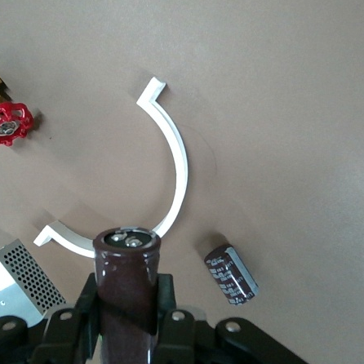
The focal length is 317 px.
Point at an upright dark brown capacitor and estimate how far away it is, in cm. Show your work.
Position in the image: (127, 262)
Edges: (100, 301), (156, 301)
Size in the image = 156 - 100 = 56 px
True size: about 2.4 cm
Depth = focal length * true size / size in the image = 317 * 2.4 / 56 = 13.6 cm
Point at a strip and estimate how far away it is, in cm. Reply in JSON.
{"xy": [180, 168], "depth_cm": 26.6}
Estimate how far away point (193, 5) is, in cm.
25.7
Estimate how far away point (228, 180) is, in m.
0.28
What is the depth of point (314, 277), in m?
0.28
